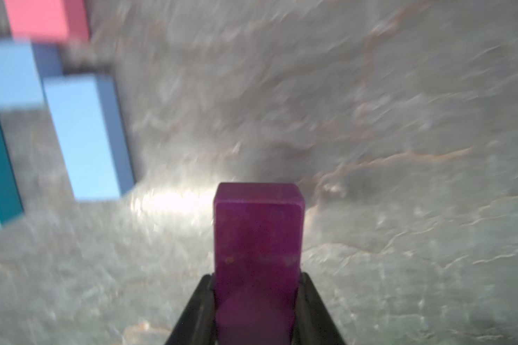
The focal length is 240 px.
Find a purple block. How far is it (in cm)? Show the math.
Pixel: (260, 212)
Endpoints: (215, 266), (299, 267)
Apparent size = √((299 - 215)² + (267 - 266)²) = 84 px
True size ≈ 2.8 cm
Depth = focal length · true size / apparent size = 240 · 2.8 / 84 = 8.0 cm
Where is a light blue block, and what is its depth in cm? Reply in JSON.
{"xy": [80, 95], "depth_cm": 11.8}
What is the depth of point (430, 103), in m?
0.121
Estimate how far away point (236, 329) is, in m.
0.086
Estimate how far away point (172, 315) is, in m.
0.170
